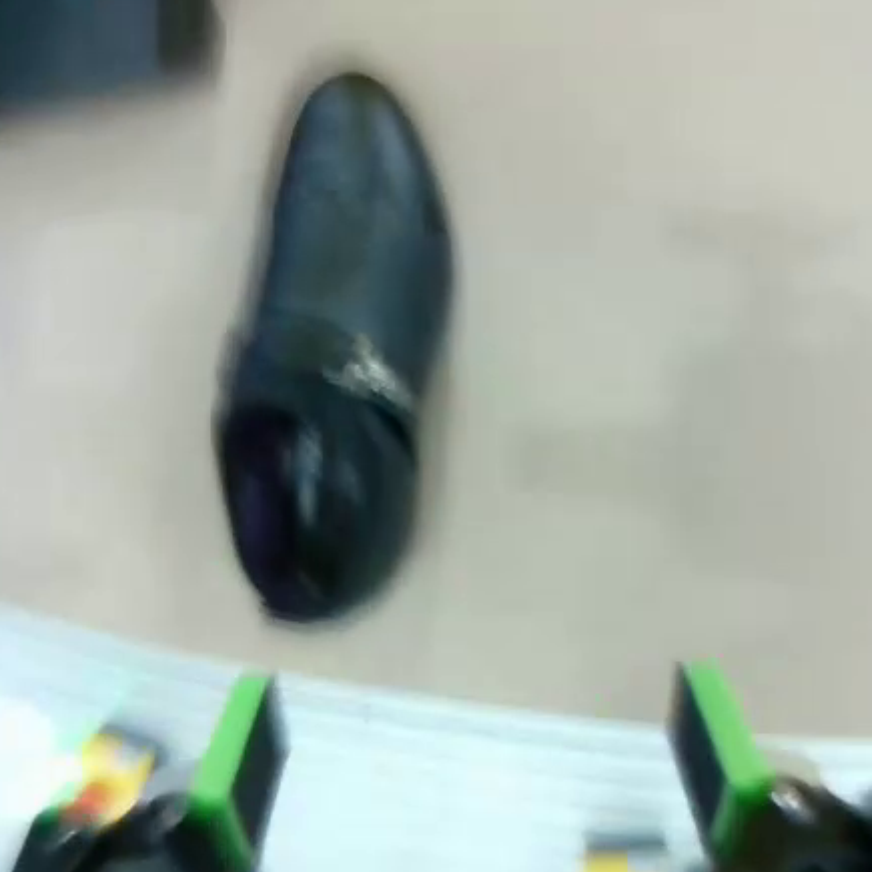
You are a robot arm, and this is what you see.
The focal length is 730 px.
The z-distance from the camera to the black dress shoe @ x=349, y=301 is 30.1 centimetres.
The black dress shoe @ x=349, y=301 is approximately 8.8 centimetres in width.
